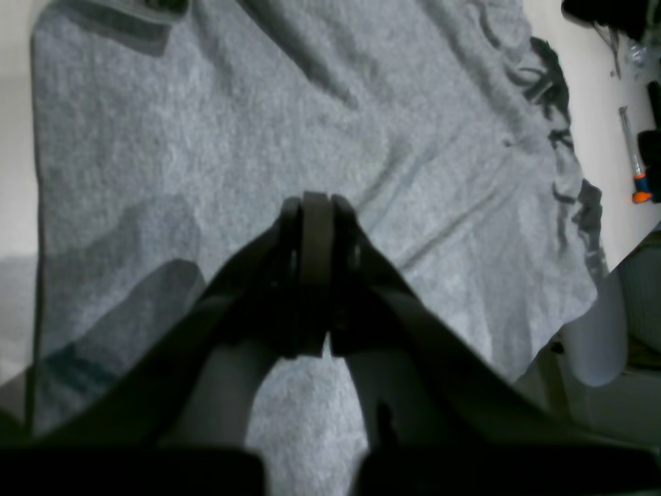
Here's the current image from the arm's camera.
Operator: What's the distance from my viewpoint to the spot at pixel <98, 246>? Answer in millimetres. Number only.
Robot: 146
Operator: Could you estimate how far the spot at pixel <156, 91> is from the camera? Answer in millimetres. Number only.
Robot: 163
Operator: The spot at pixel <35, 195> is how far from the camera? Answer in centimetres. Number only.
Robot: 13.8
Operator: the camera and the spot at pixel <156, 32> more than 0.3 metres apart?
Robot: nope
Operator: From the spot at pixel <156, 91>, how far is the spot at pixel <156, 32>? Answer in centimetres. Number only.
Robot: 2.6
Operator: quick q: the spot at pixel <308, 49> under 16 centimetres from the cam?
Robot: nope
